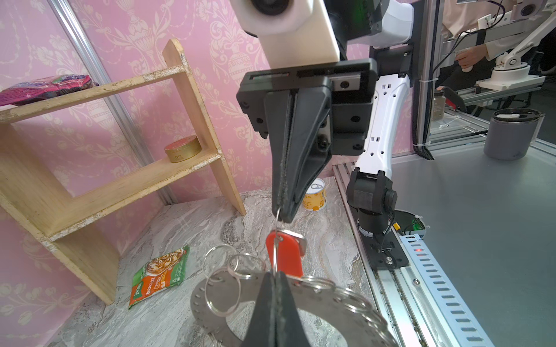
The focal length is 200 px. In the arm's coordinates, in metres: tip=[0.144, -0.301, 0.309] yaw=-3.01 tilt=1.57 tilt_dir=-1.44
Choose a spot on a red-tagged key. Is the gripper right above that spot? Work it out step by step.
Red-tagged key: pixel (284, 255)
Going straight down, the gripper lands: below the image
Offset right in the image: about 0.004 m
Offset up in the image: about 0.027 m
Image right, in the arm's axes = (cos(yaw), sin(yaw)) = (cos(-3.01), sin(-3.01)) = (-0.991, -0.131)
Image up, in the arm's axes = (-sin(yaw), cos(yaw)) = (0.131, -0.991)
Move = offset right * image right + offset up * image up = 0.004 * (-0.991, -0.131) + 0.027 * (0.131, -0.991) = (0.000, -0.027) m
Target = tip + move = (0.144, -0.301) + (0.000, -0.027) = (0.144, -0.328) m
Length of the move = sqrt(0.000^2 + (-0.027)^2) = 0.027 m
Lined up (within 0.02 m)? 0.027 >= 0.02, so no
